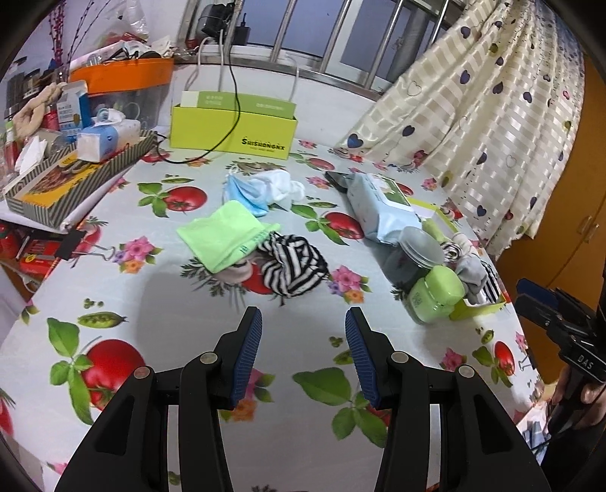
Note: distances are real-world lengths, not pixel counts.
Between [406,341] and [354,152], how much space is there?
598 mm

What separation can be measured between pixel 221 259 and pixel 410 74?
0.699m

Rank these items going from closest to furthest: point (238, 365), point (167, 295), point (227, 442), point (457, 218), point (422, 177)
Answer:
1. point (238, 365)
2. point (227, 442)
3. point (167, 295)
4. point (457, 218)
5. point (422, 177)

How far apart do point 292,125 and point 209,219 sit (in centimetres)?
29.7

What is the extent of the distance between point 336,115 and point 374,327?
0.602 m

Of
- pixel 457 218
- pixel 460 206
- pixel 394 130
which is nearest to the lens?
pixel 457 218

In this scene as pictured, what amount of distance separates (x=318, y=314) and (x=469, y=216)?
942 millimetres

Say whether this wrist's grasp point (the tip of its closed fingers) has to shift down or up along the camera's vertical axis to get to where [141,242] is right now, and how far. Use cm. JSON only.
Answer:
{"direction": "up", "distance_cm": 4.8}

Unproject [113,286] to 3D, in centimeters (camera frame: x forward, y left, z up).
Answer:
(17.4, 18.6, -3.2)

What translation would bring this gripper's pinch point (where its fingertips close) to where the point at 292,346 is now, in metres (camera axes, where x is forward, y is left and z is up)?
(0.063, 0.007, -0.046)

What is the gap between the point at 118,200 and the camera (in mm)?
256

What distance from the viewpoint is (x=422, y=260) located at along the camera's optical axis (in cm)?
25.1

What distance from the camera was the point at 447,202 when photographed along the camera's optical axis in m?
0.541

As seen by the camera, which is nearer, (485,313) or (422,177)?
(485,313)

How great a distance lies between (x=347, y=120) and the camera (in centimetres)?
59.9

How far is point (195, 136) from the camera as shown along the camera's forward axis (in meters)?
0.414

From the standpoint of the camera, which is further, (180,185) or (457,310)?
(180,185)

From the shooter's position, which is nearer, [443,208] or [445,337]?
[445,337]

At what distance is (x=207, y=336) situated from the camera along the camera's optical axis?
0.177m

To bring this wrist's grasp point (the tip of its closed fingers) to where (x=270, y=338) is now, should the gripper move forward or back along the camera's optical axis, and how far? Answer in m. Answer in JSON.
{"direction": "forward", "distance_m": 0.063}

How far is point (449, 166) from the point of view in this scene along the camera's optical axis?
672 millimetres

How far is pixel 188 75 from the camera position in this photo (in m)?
0.454

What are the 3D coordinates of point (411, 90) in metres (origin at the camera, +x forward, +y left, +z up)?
(0.502, -0.322, 0.482)

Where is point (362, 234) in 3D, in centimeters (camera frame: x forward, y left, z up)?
(35.3, -9.5, 3.0)

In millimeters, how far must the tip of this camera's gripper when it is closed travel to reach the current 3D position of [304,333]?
84

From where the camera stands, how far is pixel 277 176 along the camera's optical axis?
0.304m

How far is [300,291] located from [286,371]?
80 mm
